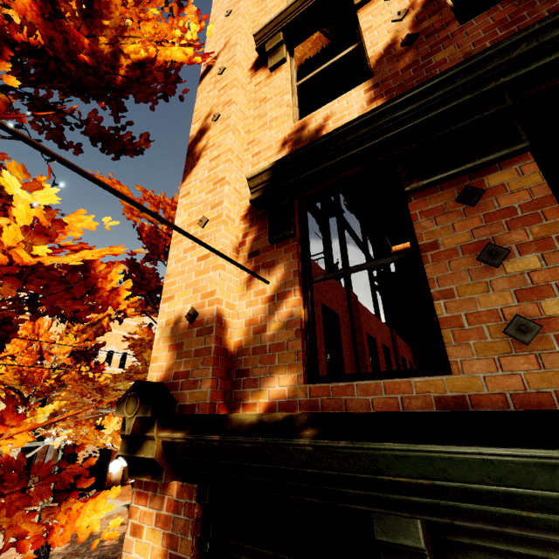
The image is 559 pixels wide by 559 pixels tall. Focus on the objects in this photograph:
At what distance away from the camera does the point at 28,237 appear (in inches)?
54.6

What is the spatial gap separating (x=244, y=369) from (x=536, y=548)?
2.00 meters

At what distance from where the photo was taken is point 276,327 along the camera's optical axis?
99.0 inches

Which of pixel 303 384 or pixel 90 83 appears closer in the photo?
pixel 303 384

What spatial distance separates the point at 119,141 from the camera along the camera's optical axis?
3898mm

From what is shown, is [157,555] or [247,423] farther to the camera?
[157,555]

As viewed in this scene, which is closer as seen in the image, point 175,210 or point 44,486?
point 44,486

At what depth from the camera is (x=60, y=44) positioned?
273 cm

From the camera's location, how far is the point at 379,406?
1846mm

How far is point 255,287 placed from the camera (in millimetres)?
2822

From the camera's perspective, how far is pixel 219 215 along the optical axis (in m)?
3.17

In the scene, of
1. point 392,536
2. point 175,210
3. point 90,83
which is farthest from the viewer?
point 175,210

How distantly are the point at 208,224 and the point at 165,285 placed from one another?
87cm

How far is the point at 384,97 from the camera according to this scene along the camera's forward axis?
9.10 feet

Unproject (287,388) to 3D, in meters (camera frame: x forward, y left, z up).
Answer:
(2.25, -0.07, -0.87)

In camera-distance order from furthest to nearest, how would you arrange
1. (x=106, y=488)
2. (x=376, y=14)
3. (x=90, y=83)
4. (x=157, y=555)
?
(x=106, y=488) → (x=376, y=14) → (x=90, y=83) → (x=157, y=555)

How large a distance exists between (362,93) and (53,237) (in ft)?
10.2

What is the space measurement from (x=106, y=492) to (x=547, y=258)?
3195mm

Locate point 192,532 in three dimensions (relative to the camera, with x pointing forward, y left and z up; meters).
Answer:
(2.09, 0.65, -1.89)

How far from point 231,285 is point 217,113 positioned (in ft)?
8.94

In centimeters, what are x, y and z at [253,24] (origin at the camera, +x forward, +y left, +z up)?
(515, 47, 469)

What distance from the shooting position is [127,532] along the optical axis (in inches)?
95.2

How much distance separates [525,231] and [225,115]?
376 centimetres
